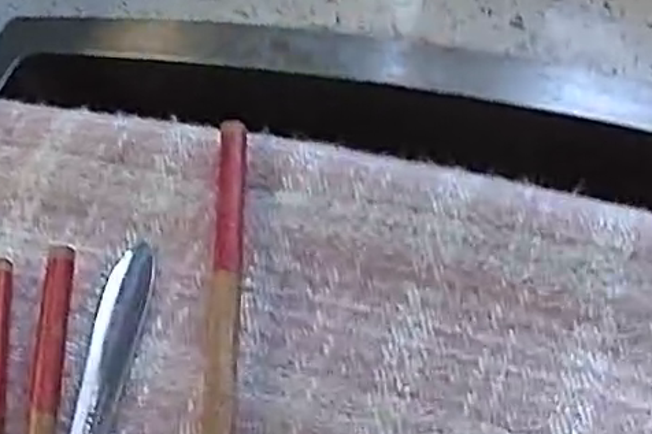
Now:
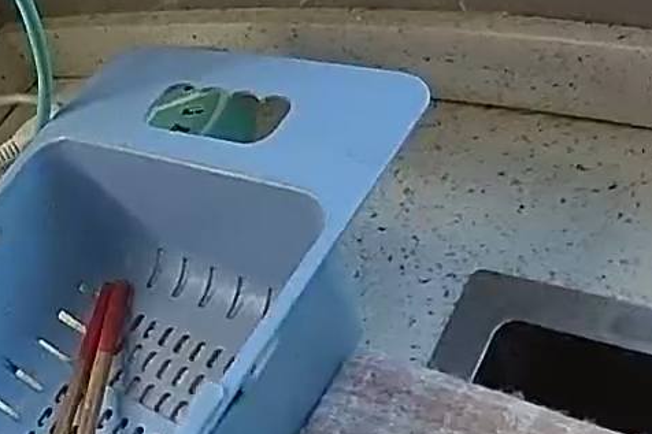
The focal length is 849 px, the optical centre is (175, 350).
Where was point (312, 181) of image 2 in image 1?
out of view
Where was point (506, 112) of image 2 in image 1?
out of view
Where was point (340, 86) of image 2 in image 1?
out of view
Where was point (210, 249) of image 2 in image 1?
out of view
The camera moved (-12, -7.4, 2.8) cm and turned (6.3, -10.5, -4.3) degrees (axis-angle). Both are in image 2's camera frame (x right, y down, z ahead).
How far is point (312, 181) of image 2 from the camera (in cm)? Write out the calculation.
In image 1: out of view, so can't triangulate
Depth by eye ~ 28.5 cm
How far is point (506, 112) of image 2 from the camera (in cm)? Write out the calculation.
In image 1: out of view, so can't triangulate
Depth by eye ~ 37.4 cm
